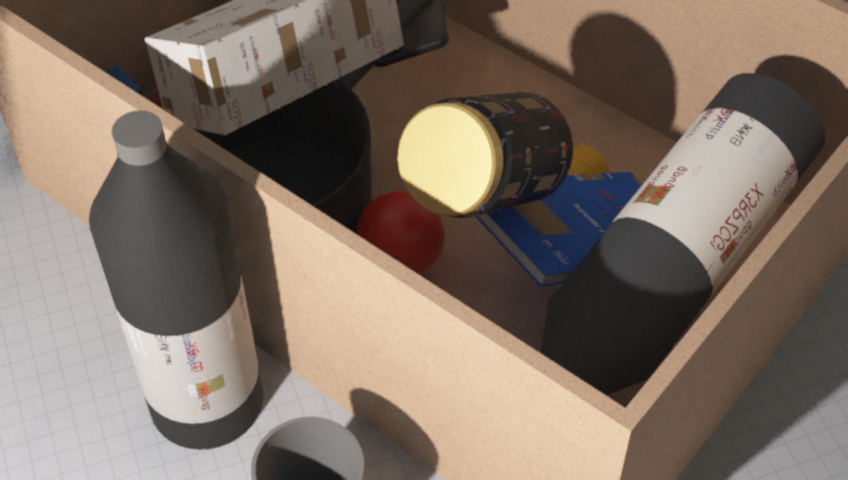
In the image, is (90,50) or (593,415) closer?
(593,415)

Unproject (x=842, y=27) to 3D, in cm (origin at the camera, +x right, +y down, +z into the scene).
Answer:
(30.9, -15.7, 100.2)

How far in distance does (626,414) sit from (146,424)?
415 millimetres

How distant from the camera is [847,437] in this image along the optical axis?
102.7 centimetres

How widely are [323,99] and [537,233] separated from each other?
24.4 centimetres

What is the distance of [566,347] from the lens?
921 millimetres

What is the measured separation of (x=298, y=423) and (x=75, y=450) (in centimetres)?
20.6

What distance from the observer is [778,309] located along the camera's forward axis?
987 mm

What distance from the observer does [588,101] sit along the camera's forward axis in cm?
123.6

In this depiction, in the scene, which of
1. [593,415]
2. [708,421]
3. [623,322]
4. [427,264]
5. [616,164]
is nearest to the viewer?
[593,415]

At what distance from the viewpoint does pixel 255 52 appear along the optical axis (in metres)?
1.012

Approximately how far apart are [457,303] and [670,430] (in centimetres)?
17.0

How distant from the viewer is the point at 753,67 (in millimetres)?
1086

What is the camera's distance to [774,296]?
94.4 cm

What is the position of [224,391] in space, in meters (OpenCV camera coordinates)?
(-0.143, 0.109, 0.972)

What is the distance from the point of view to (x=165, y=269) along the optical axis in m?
0.843

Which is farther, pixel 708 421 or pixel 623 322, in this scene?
pixel 708 421
